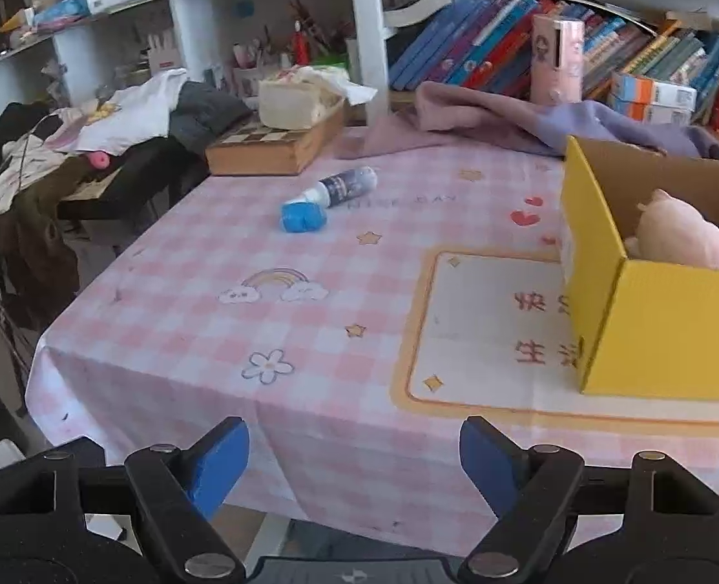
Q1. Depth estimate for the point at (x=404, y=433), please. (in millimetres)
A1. 319 millimetres

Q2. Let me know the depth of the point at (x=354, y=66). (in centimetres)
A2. 81.5 centimetres

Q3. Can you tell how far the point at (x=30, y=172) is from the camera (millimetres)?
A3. 733 millimetres

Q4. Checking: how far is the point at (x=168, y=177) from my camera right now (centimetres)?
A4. 78.9 centimetres

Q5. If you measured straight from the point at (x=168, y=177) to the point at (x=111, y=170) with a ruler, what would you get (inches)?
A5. 4.2 inches

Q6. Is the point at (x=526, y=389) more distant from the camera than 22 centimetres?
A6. yes

